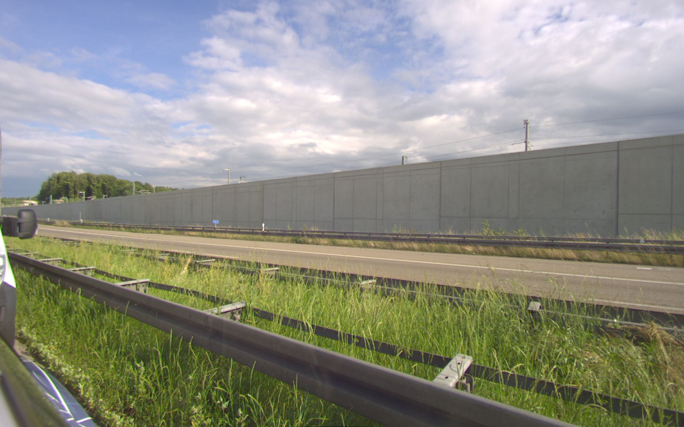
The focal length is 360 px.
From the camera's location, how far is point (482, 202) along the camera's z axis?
2356 centimetres

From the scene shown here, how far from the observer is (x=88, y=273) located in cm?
551

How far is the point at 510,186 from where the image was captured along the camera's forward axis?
22.4m

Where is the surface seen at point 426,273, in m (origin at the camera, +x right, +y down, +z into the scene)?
(2.69, 1.79, 10.68)

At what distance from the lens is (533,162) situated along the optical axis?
21.7 meters

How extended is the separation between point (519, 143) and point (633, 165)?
2431 cm

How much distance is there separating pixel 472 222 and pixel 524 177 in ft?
13.8

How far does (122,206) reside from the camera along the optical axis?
63.3 meters

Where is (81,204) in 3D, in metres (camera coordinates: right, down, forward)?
(-56.27, -1.72, 78.48)

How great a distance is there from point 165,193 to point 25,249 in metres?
48.3

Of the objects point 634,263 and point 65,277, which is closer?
point 65,277

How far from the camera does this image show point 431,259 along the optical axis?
1477cm

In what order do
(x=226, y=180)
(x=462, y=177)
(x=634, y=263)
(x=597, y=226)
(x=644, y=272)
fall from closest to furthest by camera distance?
(x=644, y=272) < (x=634, y=263) < (x=597, y=226) < (x=462, y=177) < (x=226, y=180)

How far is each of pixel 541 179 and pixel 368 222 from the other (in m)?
12.9

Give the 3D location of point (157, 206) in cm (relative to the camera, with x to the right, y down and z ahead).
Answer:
(-2732, -83, 5434)

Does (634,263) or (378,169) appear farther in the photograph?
(378,169)

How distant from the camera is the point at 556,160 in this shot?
2087cm

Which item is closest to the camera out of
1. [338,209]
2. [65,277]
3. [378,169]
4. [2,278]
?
[2,278]

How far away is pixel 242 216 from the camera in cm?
4042

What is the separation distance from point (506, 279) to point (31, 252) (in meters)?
11.6

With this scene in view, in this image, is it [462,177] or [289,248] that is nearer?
[289,248]

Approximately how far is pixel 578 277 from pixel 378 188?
19.4 m

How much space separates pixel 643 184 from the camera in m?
18.4
